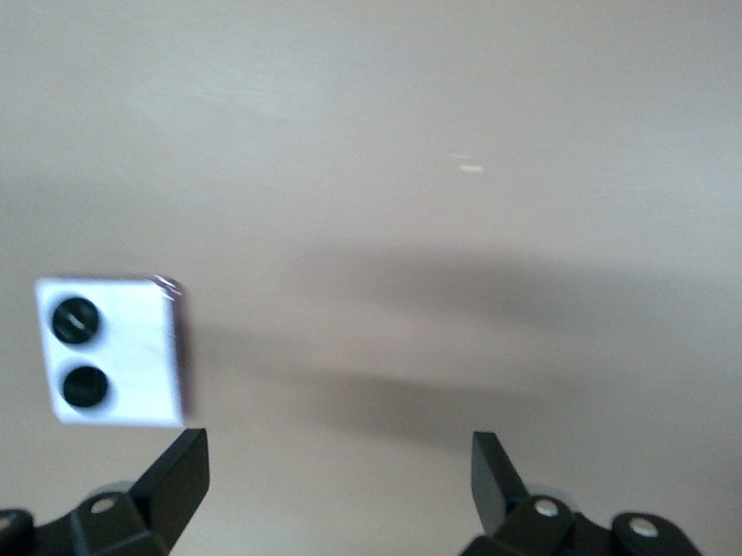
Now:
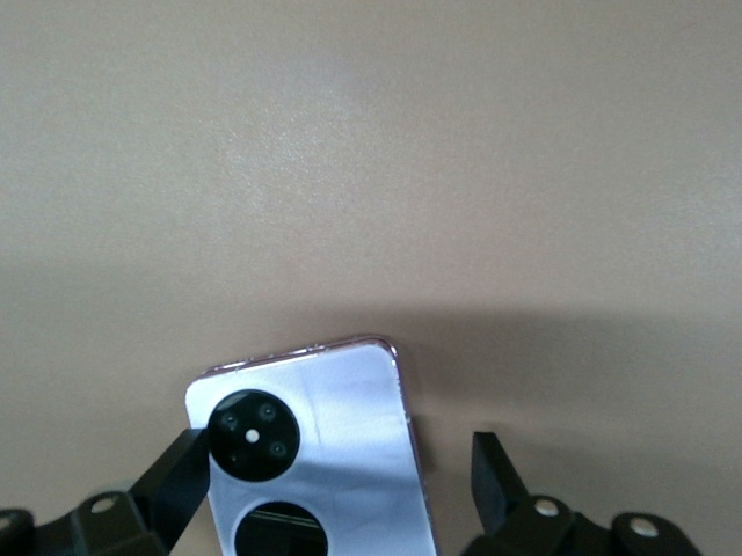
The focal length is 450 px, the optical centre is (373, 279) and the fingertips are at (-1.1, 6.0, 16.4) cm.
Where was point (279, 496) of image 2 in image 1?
[91, 362]
